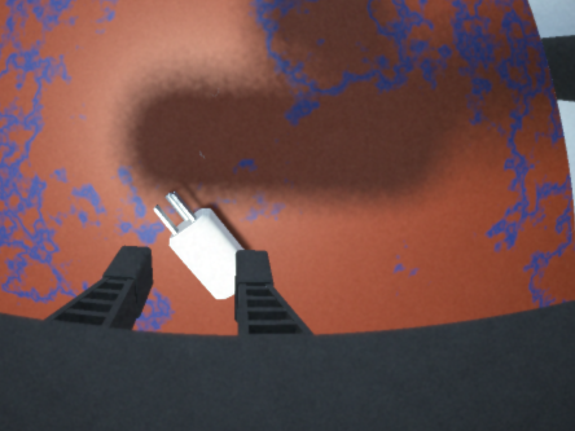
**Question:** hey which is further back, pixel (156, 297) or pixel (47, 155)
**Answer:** It would be pixel (156, 297).

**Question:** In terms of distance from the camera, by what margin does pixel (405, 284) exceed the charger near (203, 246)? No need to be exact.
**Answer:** 5 centimetres farther.

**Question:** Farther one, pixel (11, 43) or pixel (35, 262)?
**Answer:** The farther one is pixel (35, 262).

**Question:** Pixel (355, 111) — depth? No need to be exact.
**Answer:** 22 centimetres.

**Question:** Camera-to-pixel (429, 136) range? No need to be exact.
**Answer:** The camera is 23 centimetres from pixel (429, 136).

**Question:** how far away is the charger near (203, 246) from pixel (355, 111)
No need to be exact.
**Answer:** Straight line: 11 centimetres.

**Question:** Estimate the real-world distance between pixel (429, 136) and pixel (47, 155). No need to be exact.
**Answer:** 23 centimetres

